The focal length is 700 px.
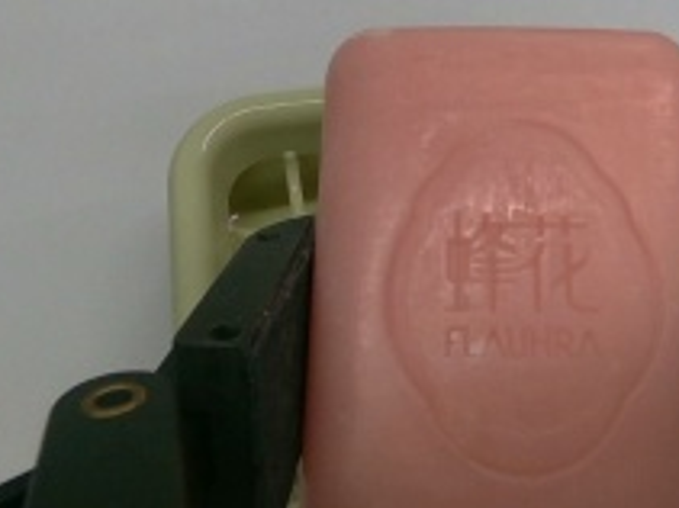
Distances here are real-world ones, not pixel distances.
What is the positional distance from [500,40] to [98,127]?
13.2 cm

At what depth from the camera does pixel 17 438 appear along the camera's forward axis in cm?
16.0

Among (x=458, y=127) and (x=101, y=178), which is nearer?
(x=458, y=127)

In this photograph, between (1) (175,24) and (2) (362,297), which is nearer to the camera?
(2) (362,297)

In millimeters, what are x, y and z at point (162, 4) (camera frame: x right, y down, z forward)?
(-50, -72, 206)

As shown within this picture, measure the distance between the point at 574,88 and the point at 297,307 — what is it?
44 mm

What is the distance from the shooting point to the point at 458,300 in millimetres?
80

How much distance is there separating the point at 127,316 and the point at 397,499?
0.108 metres

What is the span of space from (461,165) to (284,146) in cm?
8.1

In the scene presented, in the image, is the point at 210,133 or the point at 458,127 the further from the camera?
the point at 210,133

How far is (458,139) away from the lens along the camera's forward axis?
0.276 ft

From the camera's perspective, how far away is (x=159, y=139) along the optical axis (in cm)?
18.8

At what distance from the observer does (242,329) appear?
0.073 m

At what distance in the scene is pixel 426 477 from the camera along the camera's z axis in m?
0.077

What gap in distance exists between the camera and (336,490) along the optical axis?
79 mm

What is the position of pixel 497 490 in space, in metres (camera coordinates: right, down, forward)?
(0.017, 0.026, 0.075)

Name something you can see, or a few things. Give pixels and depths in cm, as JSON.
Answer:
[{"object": "pink soap bar", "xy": [526, 326], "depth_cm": 7.8}, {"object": "pale yellow-green soap dish", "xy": [233, 165], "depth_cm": 15.5}]

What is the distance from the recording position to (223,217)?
5.99 inches
